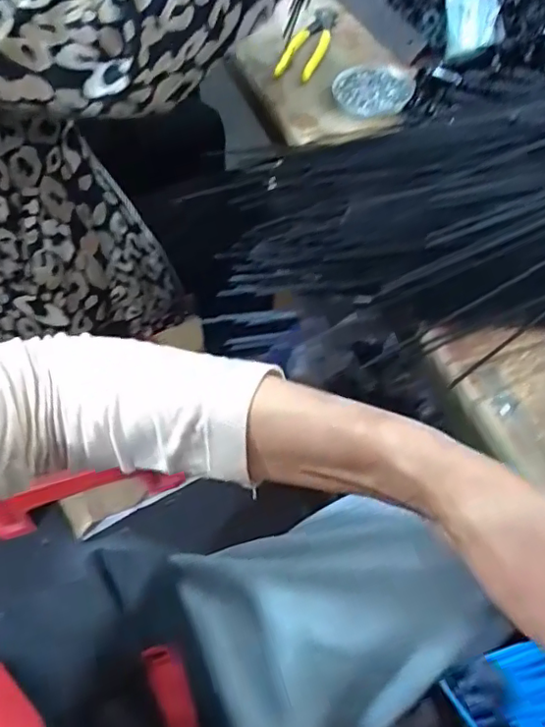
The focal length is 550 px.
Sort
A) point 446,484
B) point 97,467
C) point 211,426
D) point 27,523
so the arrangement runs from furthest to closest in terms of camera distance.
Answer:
point 27,523 → point 97,467 → point 211,426 → point 446,484

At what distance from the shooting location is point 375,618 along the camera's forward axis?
408 millimetres

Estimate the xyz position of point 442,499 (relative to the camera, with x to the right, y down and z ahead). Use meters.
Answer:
(0.069, 0.055, 0.238)

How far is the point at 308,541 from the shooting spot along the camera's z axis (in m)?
0.433

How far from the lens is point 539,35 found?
1.976 ft

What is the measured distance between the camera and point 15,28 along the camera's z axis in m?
0.348

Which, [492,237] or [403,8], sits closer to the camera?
[492,237]

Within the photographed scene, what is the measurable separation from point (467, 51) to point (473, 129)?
0.647 ft

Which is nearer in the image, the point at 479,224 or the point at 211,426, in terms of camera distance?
the point at 211,426

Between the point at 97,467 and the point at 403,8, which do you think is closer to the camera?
the point at 97,467

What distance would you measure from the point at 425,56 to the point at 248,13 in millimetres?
328

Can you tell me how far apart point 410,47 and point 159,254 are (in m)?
0.393

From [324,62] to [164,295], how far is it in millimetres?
346

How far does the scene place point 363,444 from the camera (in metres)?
0.255

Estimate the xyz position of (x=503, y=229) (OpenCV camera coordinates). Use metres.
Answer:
(0.172, -0.101, 0.413)

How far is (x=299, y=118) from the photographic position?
58.1cm

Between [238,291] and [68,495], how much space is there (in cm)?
77.0

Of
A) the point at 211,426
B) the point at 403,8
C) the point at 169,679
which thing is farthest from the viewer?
the point at 403,8

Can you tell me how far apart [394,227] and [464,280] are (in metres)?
0.065

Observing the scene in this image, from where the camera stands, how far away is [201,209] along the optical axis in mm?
645

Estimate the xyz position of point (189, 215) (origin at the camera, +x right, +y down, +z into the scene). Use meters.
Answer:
(-0.101, -0.180, 0.654)

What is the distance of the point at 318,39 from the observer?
0.666 m

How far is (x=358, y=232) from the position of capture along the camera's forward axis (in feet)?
1.394
